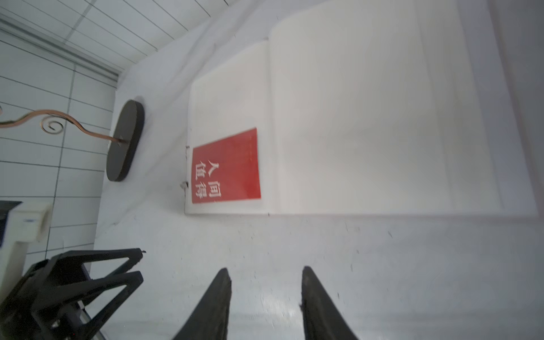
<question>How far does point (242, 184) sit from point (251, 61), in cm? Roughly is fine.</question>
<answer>Around 19 cm.</answer>
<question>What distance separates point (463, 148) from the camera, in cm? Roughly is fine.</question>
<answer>Around 16 cm.</answer>
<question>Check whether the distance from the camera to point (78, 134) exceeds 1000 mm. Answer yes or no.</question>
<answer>No.</answer>
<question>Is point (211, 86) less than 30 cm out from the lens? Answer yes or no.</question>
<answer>No.</answer>
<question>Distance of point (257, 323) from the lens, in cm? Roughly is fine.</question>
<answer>Around 25 cm.</answer>
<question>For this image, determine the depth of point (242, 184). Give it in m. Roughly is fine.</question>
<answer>Around 0.28 m.</answer>
